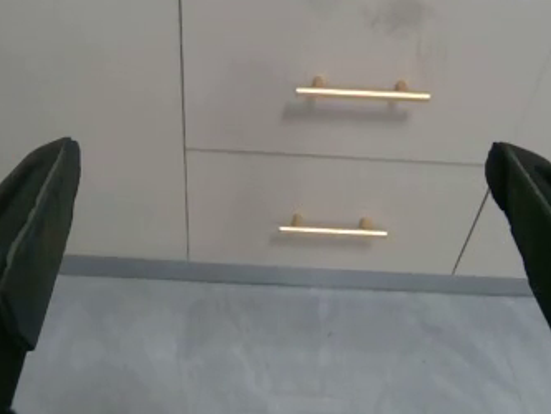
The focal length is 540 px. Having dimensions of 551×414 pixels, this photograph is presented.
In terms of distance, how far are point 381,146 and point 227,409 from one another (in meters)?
0.414

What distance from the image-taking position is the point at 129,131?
664 mm

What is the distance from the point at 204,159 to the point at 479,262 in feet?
1.528

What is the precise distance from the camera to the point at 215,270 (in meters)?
0.887

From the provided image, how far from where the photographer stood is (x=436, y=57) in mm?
615

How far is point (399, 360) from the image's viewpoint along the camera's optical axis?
2.798ft

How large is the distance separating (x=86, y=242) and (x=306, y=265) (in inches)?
13.24

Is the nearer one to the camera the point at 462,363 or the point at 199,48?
the point at 199,48

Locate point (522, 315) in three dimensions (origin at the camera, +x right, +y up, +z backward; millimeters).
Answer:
(405, -177, -929)

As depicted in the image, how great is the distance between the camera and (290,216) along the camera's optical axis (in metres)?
0.778

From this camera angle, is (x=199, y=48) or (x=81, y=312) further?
(x=81, y=312)

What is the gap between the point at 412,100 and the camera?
62.4 centimetres

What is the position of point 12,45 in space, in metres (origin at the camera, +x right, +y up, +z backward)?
(-0.293, 0.179, -0.578)

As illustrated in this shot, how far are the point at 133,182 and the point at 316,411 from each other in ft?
1.347

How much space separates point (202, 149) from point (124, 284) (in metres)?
0.318

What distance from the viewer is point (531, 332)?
911 mm

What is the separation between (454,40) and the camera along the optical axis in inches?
23.67

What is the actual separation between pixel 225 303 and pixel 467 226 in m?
0.387

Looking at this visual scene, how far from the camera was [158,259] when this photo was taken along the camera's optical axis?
826mm

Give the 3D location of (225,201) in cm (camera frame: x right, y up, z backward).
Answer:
(-6.9, 0.8, -75.1)

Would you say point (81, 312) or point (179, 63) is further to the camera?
point (81, 312)
